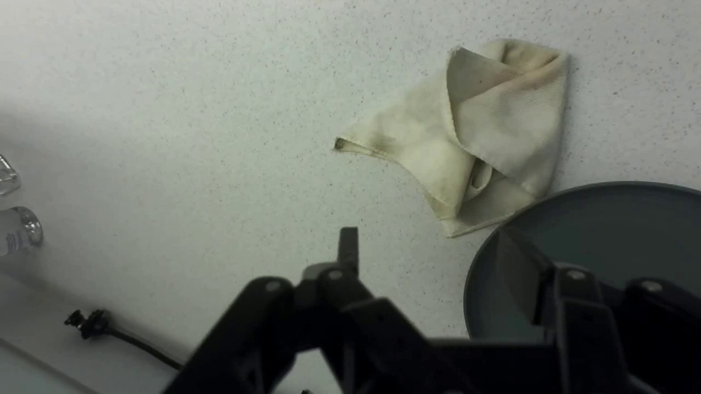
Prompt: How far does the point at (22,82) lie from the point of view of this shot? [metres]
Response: ~0.575 metres.

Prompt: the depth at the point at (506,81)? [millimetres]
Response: ~344 millimetres.

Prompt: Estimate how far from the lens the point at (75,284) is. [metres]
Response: ~0.695 metres.

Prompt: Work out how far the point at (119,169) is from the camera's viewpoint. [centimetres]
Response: ~56.1 centimetres.

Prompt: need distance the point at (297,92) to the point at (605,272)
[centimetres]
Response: ~34.0 centimetres.

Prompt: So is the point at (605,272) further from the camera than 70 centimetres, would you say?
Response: No.

